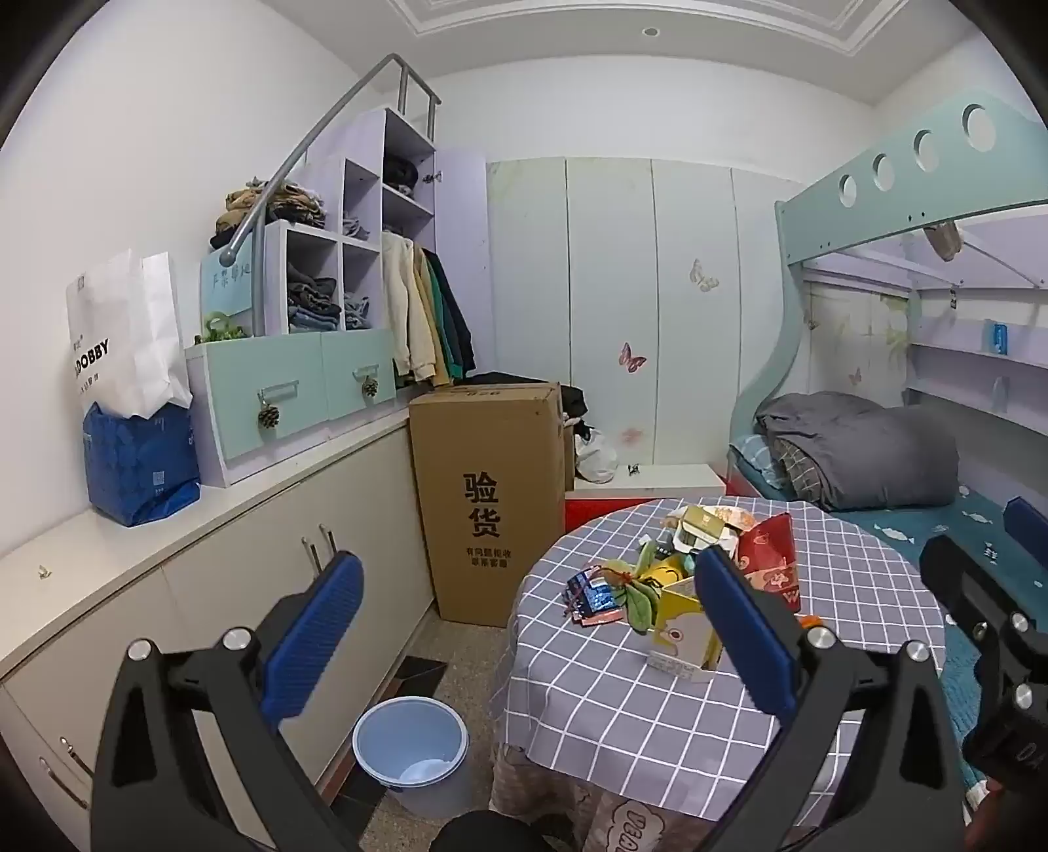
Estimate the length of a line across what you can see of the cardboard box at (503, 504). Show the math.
True span: about 46.2 cm
Endpoints: (421, 511), (563, 500)
Apparent span = sqrt((563 - 421)^2 + (511 - 500)^2) = 142 px
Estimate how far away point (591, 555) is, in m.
0.534
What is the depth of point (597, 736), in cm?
25.2
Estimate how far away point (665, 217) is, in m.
1.548
